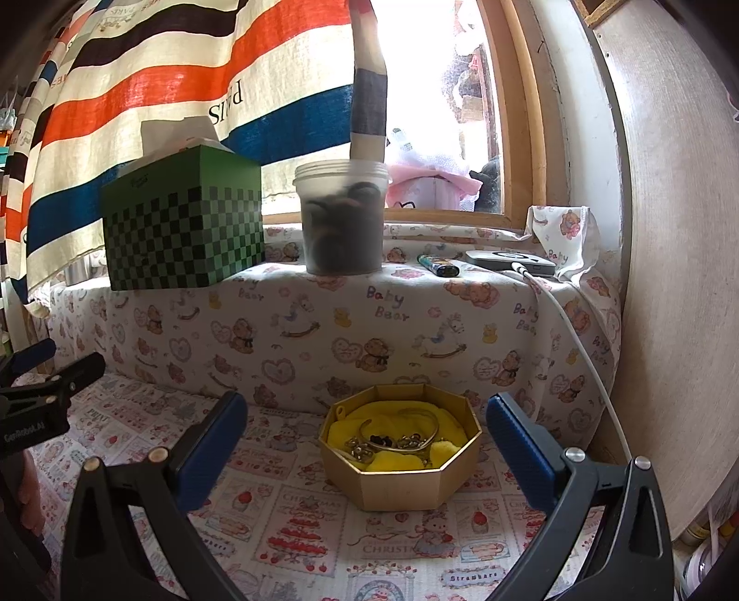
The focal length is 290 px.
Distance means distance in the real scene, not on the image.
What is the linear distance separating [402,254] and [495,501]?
0.28 meters

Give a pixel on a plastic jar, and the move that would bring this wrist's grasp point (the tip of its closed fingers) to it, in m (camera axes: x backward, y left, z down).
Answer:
(342, 217), offset (-0.113, 0.024, -0.120)

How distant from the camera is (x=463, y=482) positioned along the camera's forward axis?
17.8 centimetres

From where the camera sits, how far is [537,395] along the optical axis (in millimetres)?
227

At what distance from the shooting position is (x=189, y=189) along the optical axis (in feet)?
0.65

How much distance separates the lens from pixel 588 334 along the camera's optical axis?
0.742 feet

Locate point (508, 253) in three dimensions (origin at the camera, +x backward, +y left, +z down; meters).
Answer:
(-0.299, -0.165, -0.070)

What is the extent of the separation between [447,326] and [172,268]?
10.41 inches

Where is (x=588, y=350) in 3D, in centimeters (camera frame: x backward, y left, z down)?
(-23.3, -23.5, 4.1)

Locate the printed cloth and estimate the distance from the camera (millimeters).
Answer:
(296,504), 170 millimeters

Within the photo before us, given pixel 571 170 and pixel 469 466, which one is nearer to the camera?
pixel 469 466

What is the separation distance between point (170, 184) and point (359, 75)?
7.85 inches

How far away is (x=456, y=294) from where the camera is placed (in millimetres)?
230

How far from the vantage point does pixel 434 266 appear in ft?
0.85

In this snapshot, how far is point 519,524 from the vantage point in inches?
5.61

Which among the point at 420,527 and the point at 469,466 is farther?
the point at 469,466

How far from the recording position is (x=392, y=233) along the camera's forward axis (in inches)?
13.04

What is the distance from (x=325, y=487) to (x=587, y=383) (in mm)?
293

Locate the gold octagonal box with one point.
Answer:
(401, 467)

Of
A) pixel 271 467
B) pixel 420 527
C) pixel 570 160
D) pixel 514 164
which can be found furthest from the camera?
pixel 514 164
